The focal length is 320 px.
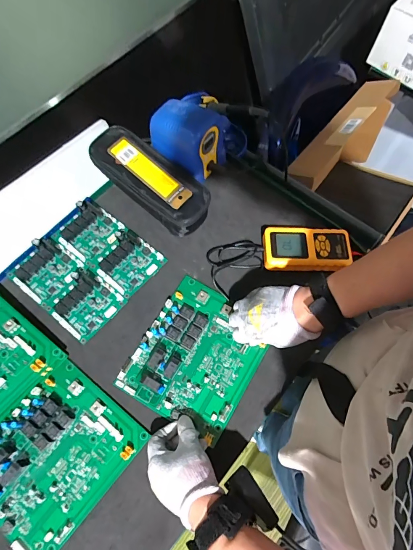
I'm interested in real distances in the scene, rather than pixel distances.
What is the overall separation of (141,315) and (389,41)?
83.3cm

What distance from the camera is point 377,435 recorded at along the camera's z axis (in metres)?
0.238

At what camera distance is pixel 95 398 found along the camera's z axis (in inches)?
18.08

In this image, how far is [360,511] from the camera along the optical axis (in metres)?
0.224

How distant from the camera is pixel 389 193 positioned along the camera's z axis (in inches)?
35.92

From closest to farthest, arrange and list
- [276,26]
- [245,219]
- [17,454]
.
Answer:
1. [17,454]
2. [245,219]
3. [276,26]

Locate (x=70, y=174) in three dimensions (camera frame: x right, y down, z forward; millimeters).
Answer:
(-342, -251, 861)

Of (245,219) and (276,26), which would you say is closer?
(245,219)

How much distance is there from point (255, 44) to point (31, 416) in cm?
100.2

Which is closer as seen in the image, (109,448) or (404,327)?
(404,327)

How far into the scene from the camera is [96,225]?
575 millimetres

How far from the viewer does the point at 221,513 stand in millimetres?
309

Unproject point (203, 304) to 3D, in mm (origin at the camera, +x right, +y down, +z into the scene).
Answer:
(-3, 48, 512)

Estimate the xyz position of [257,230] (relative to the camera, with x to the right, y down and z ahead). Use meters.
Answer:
(0.091, -0.075, 0.568)

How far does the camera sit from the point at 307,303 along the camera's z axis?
1.254 ft

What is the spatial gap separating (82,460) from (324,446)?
1.051 ft

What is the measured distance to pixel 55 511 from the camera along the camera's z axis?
40.2cm

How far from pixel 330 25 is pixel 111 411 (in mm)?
1198

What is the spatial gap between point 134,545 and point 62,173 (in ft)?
2.626

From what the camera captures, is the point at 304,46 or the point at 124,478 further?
the point at 304,46

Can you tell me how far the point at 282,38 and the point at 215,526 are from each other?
113.2cm

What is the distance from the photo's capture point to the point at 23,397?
0.458 m

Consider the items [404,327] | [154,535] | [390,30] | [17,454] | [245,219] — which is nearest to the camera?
[404,327]
